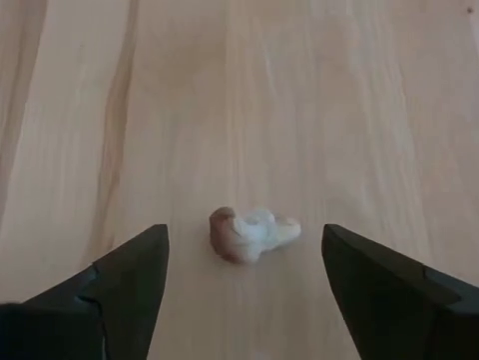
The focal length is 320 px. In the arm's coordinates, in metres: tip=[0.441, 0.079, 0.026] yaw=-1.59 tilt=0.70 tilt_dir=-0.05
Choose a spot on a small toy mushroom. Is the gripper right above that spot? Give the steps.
Small toy mushroom: at (247, 235)
Spot straight below the gripper: (246, 241)
Error right in the image ≈ 0.000 m
Error up in the image ≈ 0.003 m
Image right, in the arm's axes = (cos(yaw), sin(yaw)) = (cos(-1.59), sin(-1.59)) = (-0.019, -1.000)
Image up, in the arm's axes = (-sin(yaw), cos(yaw)) = (1.000, -0.019)
Move = error right * image right + error up * image up = 0.000 * (-0.019, -1.000) + 0.003 * (1.000, -0.019) = (0.003, 0.000) m
Goal = tip + move = (0.441, 0.079) + (0.003, 0.000) = (0.444, 0.079) m
Length of the move = sqrt(0.003^2 + 0.000^2) = 0.003 m
Lined up (within 0.02 m)? 0.003 < 0.02, so yes
